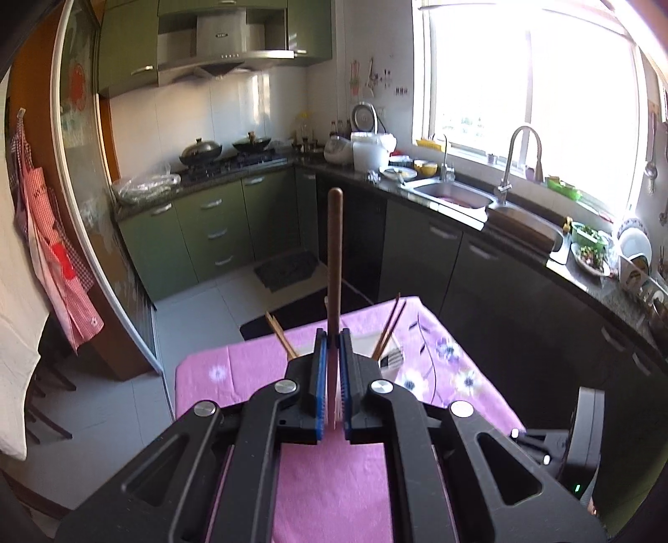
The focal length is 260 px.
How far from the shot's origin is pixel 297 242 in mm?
2093

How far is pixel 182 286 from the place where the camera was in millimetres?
1665

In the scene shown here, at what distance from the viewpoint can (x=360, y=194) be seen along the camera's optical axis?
1.260 meters

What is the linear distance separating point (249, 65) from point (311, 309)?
6.135 feet

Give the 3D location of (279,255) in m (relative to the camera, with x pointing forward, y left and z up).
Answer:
(2.086, 0.423, 0.151)

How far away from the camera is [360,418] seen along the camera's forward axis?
2.77 inches

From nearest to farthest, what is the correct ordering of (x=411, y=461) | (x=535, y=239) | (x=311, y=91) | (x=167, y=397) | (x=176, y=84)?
(x=411, y=461)
(x=535, y=239)
(x=167, y=397)
(x=176, y=84)
(x=311, y=91)

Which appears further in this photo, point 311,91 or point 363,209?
point 311,91

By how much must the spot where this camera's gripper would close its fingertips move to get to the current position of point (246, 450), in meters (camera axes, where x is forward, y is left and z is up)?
(-0.078, 0.022, -0.011)

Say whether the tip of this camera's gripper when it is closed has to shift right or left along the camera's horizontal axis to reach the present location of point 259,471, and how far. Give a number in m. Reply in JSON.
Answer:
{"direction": "left", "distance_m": 0.017}

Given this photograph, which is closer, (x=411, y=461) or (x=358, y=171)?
(x=411, y=461)

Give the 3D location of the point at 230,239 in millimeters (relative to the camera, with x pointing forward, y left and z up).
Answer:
(1721, 713, 246)

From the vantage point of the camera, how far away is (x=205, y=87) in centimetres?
143.4

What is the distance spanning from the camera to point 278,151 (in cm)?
192.0

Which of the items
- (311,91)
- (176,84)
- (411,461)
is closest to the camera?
(411,461)

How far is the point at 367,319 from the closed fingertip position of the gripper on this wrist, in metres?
0.463

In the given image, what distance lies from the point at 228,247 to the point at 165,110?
1.236 metres

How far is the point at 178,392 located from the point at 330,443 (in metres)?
0.317

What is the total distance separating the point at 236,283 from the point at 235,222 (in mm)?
480

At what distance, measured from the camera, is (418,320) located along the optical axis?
56.9 cm

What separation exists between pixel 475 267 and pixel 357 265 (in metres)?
0.795

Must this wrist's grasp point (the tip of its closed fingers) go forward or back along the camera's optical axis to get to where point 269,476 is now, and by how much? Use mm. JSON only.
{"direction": "back", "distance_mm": 83}

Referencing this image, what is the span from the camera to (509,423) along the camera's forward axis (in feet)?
1.093

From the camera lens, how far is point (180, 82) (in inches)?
51.04

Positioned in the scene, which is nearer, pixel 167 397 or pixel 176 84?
pixel 167 397

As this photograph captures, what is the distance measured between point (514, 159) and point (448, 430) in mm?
1547

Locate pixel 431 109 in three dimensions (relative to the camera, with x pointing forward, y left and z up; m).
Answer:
(1.347, -0.667, 1.089)
